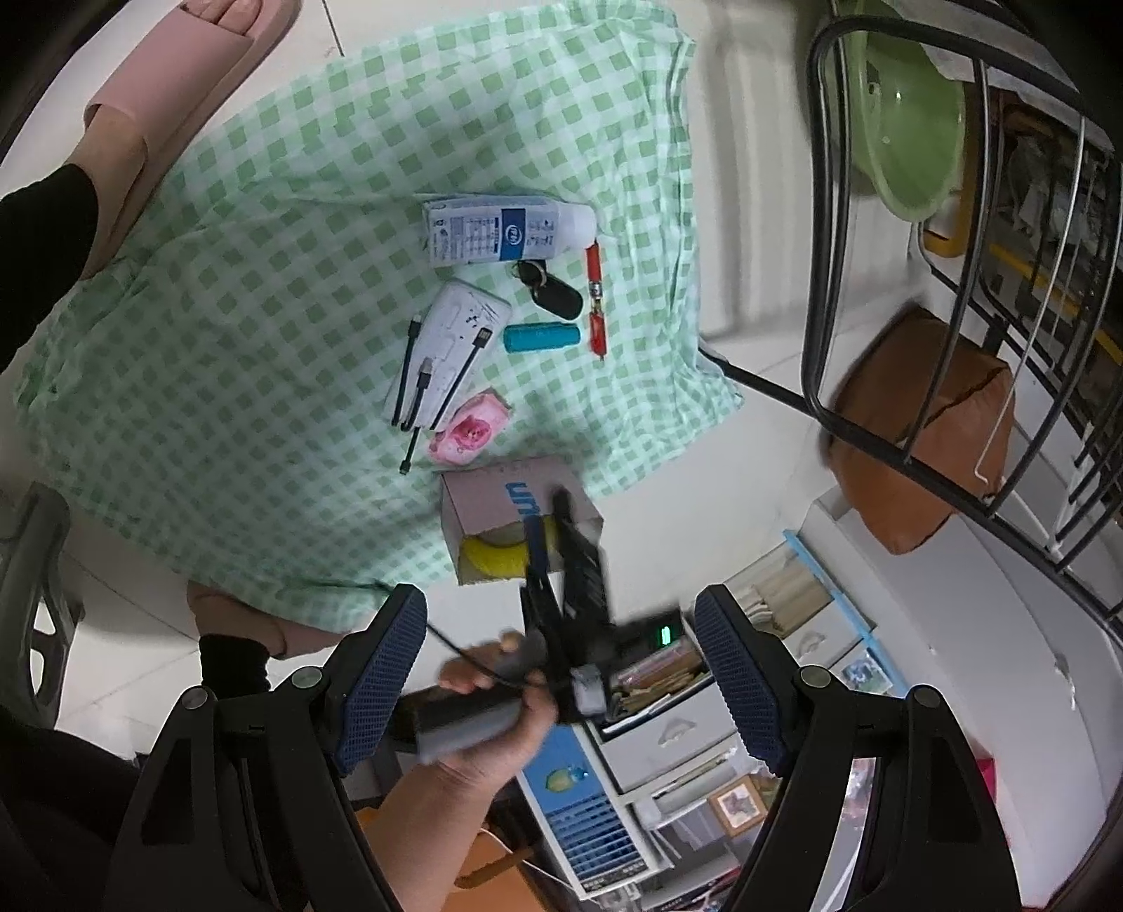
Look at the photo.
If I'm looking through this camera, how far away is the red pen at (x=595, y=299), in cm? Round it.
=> About 37 cm
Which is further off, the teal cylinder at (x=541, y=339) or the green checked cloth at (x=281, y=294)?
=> The teal cylinder
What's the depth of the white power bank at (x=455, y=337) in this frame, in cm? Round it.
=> About 33 cm
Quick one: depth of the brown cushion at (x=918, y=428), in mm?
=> About 270 mm
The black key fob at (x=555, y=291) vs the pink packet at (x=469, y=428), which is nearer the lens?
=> The black key fob
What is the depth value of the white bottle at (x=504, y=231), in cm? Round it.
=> About 26 cm
